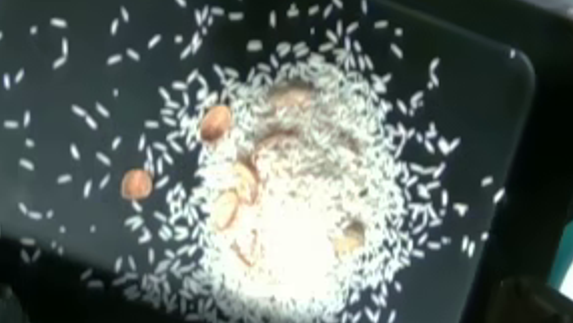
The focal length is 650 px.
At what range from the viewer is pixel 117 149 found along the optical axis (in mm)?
286

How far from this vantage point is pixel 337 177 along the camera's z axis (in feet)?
0.954

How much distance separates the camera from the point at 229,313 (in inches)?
11.79

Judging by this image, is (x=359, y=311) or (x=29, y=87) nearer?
(x=29, y=87)

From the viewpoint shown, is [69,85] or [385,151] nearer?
[69,85]

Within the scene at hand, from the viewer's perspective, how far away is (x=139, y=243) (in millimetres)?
291

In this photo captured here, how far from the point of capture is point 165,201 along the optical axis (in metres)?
0.291

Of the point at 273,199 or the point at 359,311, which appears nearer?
the point at 273,199

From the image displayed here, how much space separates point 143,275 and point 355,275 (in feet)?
0.313

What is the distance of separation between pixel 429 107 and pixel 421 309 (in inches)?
3.67

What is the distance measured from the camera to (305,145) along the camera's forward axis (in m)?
0.285

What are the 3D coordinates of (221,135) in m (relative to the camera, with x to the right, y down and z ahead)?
(-0.030, -0.012, 0.291)

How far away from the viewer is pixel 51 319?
0.876 ft

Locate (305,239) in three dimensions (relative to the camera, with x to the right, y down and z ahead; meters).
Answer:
(0.008, 0.034, 0.296)

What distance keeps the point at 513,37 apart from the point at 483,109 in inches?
1.42

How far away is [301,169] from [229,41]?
0.217 ft

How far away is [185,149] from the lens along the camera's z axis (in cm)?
29.1

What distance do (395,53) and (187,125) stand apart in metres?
0.102

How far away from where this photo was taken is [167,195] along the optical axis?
29.1 centimetres

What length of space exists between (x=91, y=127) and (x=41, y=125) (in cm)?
2.2

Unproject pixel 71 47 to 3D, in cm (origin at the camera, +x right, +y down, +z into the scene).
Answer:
(-9.6, -5.1, 28.0)
